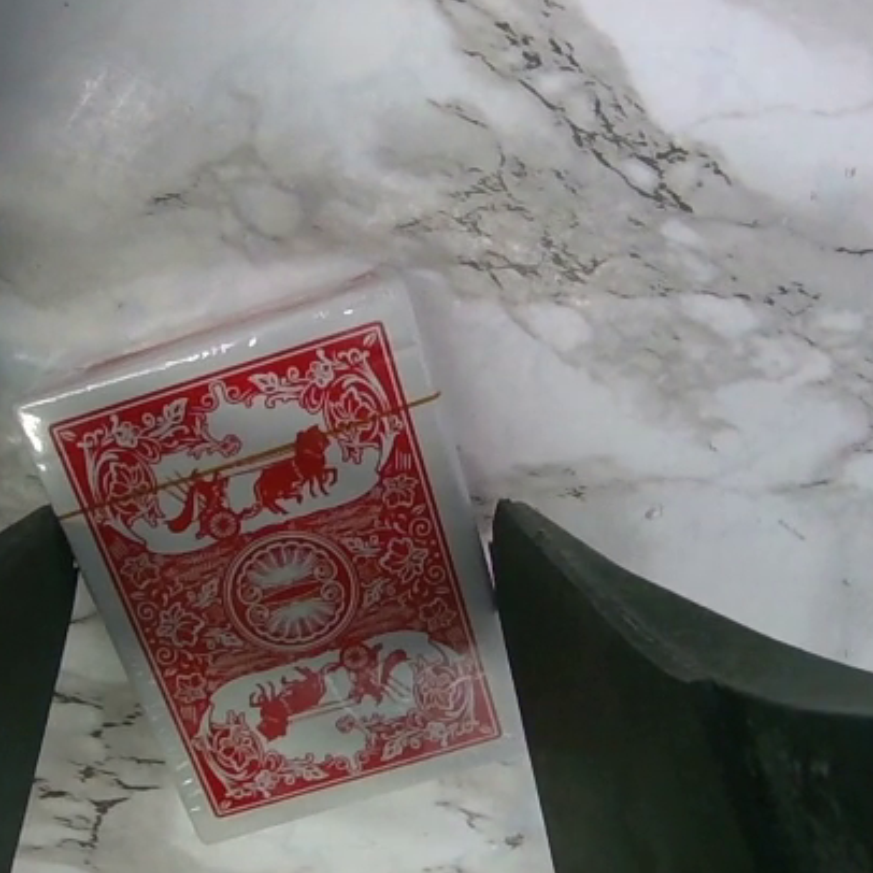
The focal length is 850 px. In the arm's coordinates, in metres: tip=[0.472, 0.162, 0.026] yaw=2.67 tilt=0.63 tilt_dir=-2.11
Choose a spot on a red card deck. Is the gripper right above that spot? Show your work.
Red card deck: at (256, 489)
Spot straight below the gripper: (285, 525)
Offset right in the image ≈ -0.004 m
Offset up in the image ≈ 0.010 m
Image right, in the arm's axes = (cos(yaw), sin(yaw)) = (cos(2.67), sin(2.67)) = (-0.891, 0.454)
Image up, in the arm's axes = (-sin(yaw), cos(yaw)) = (-0.454, -0.891)
Move = offset right × image right + offset up × image up = -0.004 × (-0.891, 0.454) + 0.010 × (-0.454, -0.891) = (-0.001, -0.011) m
New position = tip + move = (0.472, 0.162) + (-0.001, -0.011) = (0.471, 0.151) m
Length of the move = √((-0.001)² + (-0.011)²) = 0.011 m
Lined up (within 0.02 m)? 0.011 < 0.02, so yes
